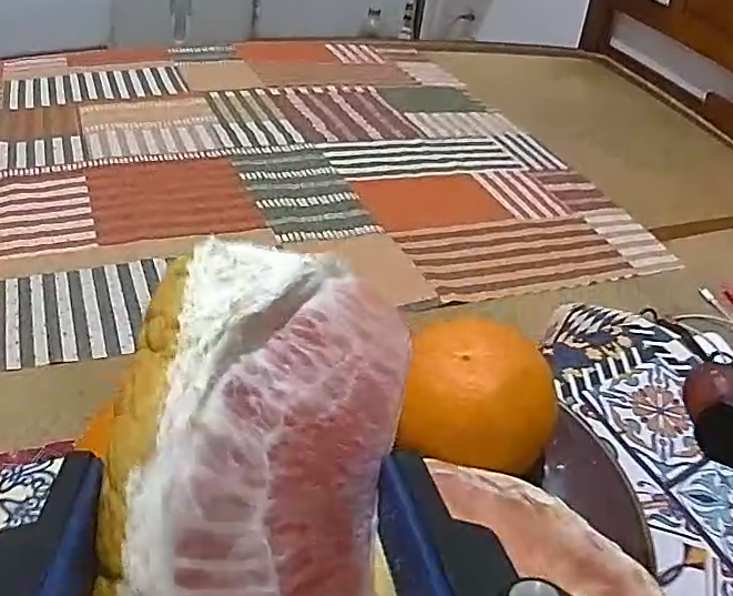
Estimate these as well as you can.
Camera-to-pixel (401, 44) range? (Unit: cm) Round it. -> 136
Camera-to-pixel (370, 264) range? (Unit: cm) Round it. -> 70
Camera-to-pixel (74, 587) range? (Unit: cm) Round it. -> 8
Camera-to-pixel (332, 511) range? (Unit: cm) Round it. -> 11
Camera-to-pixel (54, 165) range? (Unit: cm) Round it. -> 76
